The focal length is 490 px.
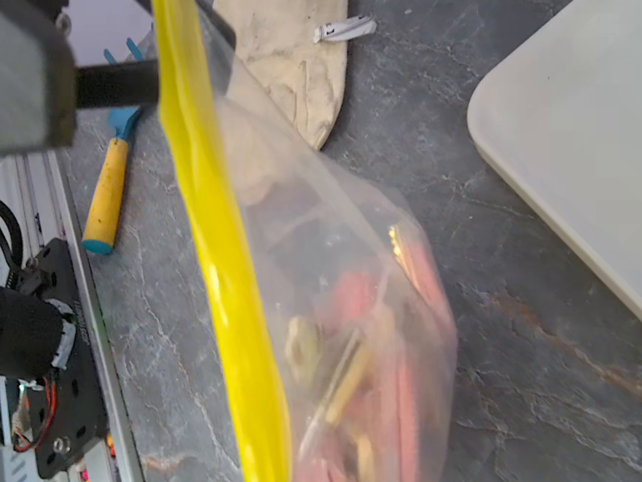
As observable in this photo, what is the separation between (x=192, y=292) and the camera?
0.349 m

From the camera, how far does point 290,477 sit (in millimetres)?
84

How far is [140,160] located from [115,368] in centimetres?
17.6

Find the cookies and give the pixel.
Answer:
[356,343]

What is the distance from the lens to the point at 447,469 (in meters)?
0.234

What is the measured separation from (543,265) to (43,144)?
237mm

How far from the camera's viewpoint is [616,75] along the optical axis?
263 mm

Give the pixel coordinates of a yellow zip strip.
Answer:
[229, 274]

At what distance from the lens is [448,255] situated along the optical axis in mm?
273

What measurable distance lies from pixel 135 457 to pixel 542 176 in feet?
1.001

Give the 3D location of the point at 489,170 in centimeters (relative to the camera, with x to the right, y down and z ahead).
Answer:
(9.0, -3.5, 28.2)

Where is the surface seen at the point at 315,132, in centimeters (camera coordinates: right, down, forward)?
(-0.5, -6.6, 32.9)

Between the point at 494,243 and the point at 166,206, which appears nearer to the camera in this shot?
the point at 494,243

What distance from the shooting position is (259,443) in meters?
0.084

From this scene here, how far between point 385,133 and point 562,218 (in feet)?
0.395

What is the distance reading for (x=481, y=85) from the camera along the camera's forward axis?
0.272m

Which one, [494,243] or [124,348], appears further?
[124,348]

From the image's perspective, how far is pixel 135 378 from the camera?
13.57 inches

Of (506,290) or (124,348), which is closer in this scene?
(506,290)
